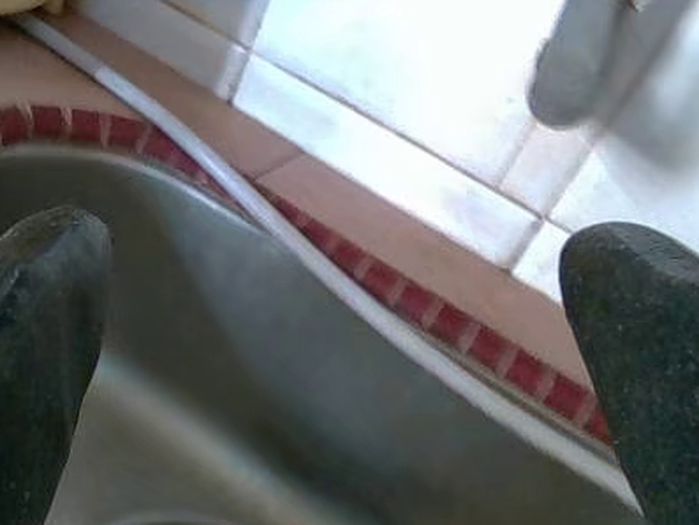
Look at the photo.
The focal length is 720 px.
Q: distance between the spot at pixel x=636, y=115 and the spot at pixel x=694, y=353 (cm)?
29.9cm
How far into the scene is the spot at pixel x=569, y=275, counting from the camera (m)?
0.104m
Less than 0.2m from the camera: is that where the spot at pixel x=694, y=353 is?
Yes
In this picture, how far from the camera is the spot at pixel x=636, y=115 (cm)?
34.7cm
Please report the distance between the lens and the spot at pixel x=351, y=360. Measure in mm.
339mm
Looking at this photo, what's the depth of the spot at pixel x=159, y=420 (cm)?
38.6cm
